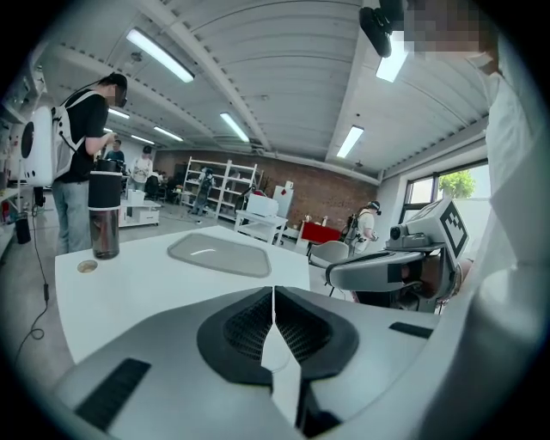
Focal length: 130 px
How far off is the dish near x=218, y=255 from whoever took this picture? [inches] Around 17.5 in.
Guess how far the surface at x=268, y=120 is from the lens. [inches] Around 104.7 in.
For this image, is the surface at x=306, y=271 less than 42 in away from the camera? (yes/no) Yes.
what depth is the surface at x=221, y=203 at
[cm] Around 415.2 cm.
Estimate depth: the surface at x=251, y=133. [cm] Around 338.5 cm.
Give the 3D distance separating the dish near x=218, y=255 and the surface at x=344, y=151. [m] Around 3.105 m.
